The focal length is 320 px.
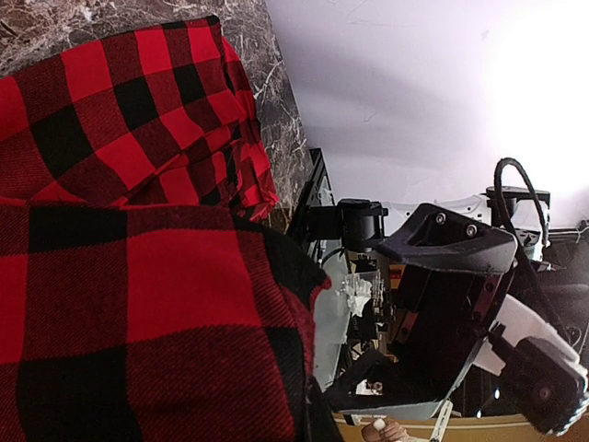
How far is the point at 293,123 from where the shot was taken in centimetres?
56.4

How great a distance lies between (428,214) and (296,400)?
0.134 meters

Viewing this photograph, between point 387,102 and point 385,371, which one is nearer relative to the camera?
point 385,371

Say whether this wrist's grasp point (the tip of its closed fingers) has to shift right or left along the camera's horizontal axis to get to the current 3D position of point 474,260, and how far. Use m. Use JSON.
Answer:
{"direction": "right", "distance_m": 0.086}

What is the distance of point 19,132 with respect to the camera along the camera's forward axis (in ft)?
0.429

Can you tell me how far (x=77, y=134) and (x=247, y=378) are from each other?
0.189 m

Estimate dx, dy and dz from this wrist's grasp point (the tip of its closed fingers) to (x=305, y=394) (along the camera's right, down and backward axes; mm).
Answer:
(2, -10, 19)

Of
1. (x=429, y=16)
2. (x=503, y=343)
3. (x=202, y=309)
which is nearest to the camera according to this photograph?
(x=202, y=309)

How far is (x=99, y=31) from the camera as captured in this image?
7.22 inches

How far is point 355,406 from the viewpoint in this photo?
0.476 ft

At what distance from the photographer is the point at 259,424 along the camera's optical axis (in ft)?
0.212

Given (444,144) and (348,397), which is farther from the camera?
(444,144)

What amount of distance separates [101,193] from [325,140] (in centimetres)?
58.8

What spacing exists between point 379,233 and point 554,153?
0.488 metres

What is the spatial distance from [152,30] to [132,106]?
2.98 inches

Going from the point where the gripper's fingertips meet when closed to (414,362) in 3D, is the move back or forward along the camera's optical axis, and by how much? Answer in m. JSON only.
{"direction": "forward", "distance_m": 0.097}

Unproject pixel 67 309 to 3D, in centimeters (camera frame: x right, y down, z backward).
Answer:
(-6.9, 2.7, -8.0)

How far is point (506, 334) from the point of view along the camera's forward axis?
0.154 meters

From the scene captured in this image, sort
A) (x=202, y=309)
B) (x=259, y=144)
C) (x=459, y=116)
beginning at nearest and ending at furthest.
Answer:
(x=202, y=309)
(x=259, y=144)
(x=459, y=116)

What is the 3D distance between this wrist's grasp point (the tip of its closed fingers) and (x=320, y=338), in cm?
62.6

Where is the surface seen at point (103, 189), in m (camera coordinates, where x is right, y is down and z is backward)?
(-0.120, -0.022, -0.182)

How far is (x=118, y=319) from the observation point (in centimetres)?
8.2

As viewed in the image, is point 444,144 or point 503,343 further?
point 444,144

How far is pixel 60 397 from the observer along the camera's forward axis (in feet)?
0.199

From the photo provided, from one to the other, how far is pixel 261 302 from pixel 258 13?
50.7 centimetres

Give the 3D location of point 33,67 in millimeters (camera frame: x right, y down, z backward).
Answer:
(-153, -93, -132)

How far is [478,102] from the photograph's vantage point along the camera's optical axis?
0.533 metres
